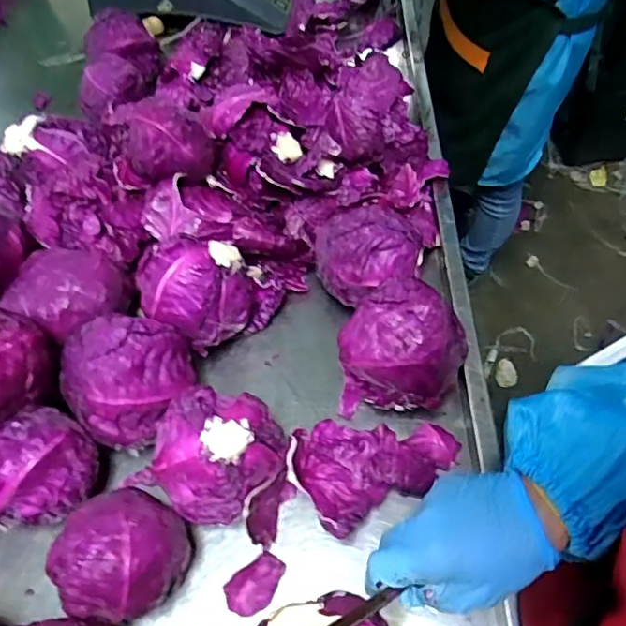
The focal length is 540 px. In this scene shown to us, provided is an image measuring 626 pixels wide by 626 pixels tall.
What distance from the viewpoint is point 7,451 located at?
1.627 ft

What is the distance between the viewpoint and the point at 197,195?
0.662 meters

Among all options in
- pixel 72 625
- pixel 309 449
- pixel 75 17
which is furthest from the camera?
pixel 75 17

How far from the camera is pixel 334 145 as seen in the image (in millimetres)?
673

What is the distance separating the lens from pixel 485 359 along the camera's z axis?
1406 mm

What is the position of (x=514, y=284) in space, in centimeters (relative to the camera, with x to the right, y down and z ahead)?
(59.9, -8.5, 153.5)

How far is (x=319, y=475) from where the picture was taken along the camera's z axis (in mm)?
543

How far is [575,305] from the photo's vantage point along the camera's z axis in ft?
4.922

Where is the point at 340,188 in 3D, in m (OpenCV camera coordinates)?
(0.037, -0.154, 0.669)

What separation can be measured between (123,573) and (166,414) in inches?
5.09

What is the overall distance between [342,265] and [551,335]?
1090mm

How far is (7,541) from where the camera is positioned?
0.546 metres

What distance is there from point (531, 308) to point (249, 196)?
1090 millimetres

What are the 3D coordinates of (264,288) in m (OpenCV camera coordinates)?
(-0.052, -0.029, 0.641)

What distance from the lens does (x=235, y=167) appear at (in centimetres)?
68.1

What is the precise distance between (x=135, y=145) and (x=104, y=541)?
1.341 feet

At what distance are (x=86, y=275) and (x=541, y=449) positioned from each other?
0.461 metres

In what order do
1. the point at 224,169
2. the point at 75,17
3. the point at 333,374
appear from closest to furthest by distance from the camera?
the point at 333,374, the point at 224,169, the point at 75,17

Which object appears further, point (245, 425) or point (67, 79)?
point (67, 79)

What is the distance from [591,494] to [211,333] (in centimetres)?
39.7

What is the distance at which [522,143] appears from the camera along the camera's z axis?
1.010m

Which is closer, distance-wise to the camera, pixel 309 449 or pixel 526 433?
pixel 526 433
